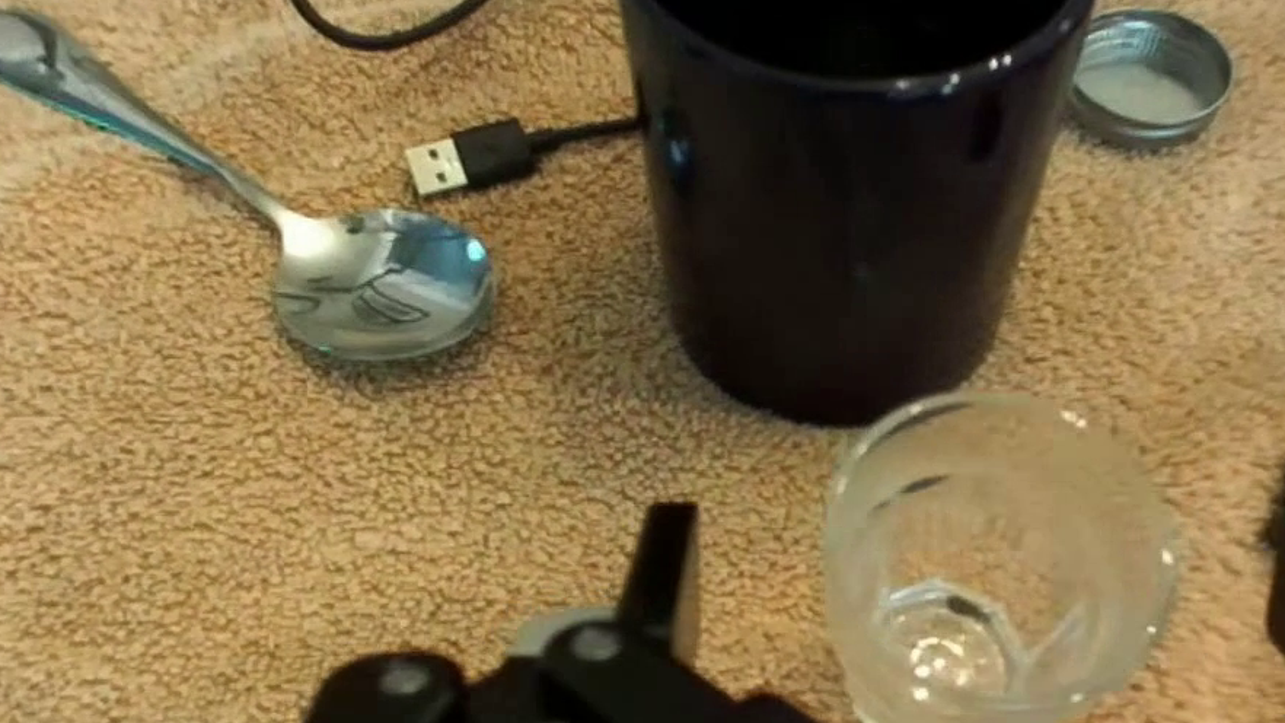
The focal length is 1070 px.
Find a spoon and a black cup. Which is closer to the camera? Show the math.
Spoon: at (380, 283), depth ≈ 23.3 cm
Black cup: at (847, 233), depth ≈ 18.4 cm
Compare the depths: 18.4 < 23.3
Answer: black cup
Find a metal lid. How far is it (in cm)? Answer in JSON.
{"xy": [1151, 79], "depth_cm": 28.8}
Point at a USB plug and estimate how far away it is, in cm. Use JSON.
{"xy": [468, 161], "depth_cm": 26.8}
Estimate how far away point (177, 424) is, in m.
0.235
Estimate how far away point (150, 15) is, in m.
0.307
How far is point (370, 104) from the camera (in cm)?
28.8
